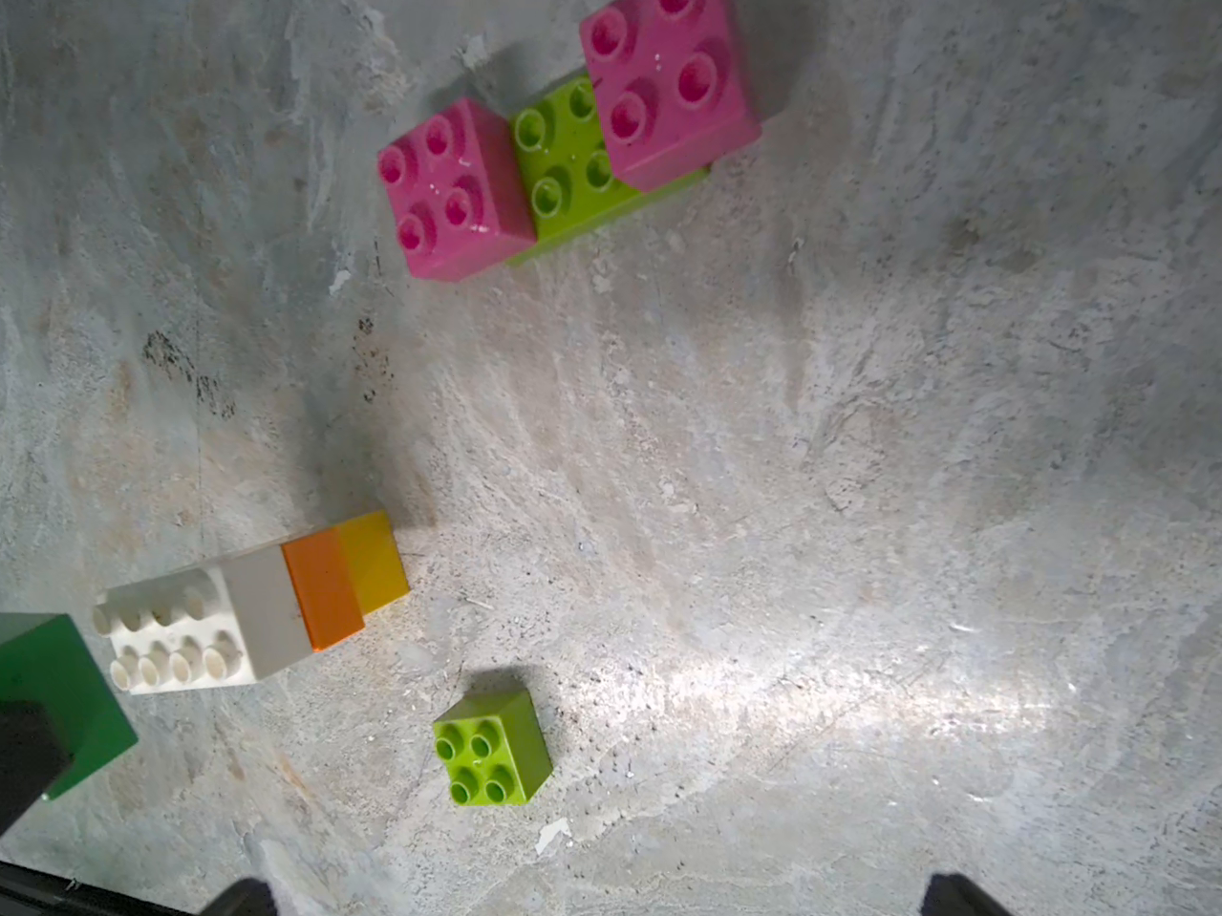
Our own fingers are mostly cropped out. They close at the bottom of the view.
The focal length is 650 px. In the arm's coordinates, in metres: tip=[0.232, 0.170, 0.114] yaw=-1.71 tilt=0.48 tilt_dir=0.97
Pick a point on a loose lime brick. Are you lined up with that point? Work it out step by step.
Loose lime brick: pixel (491, 747)
Spot straight below the gripper: (751, 635)
Offset right in the image ≈ -0.080 m
Offset up in the image ≈ -0.043 m
Image right, in the arm's axes = (cos(yaw), sin(yaw)) = (cos(-1.71), sin(-1.71)) = (-0.139, -0.990)
Image up, in the arm's axes = (-sin(yaw), cos(yaw)) = (0.990, -0.139)
Move = offset right × image right + offset up × image up = -0.080 × (-0.139, -0.990) + (-0.043) × (0.990, -0.139) = (-0.031, 0.085) m
Goal = tip + move = (0.232, 0.170) + (-0.031, 0.085) = (0.201, 0.255) m
Length of the move = √((-0.031)² + 0.085²) = 0.090 m
Lined up (within 0.02 m)? 0.090 ≥ 0.02, so no
